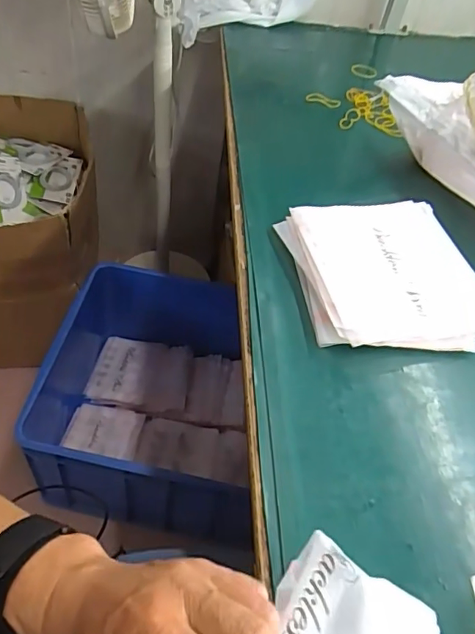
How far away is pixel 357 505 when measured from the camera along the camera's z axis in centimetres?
40.5

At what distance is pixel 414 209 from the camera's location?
0.614 m

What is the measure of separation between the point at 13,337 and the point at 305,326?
35.54 inches

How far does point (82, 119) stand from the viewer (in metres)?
1.230

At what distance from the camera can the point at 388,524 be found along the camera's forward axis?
400 millimetres

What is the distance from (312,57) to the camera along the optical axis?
104.8cm

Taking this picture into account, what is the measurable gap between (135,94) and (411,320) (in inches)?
43.57

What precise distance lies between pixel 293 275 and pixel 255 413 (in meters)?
0.176

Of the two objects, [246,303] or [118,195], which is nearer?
[246,303]

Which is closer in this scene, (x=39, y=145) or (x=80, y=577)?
(x=80, y=577)

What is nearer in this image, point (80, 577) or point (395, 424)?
point (80, 577)

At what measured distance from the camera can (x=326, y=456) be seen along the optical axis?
42.5 centimetres

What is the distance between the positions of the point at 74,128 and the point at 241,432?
34.48 inches

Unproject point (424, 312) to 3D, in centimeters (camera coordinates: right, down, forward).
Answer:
(18.4, -0.7, 51.9)

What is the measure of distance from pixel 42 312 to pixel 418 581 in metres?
0.965

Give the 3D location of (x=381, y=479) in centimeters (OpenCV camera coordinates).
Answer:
(11.1, 12.5, 41.9)

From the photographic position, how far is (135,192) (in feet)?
5.591

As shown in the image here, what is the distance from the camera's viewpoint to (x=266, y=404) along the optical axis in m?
0.444

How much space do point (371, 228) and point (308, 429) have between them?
0.858 ft

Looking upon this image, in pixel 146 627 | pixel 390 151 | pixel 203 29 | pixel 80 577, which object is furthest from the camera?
pixel 203 29

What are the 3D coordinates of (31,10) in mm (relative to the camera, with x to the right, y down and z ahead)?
(-480, -714, 1084)

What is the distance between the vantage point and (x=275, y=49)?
104.8cm

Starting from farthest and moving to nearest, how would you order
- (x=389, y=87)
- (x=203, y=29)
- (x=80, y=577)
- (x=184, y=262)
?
(x=184, y=262)
(x=203, y=29)
(x=389, y=87)
(x=80, y=577)
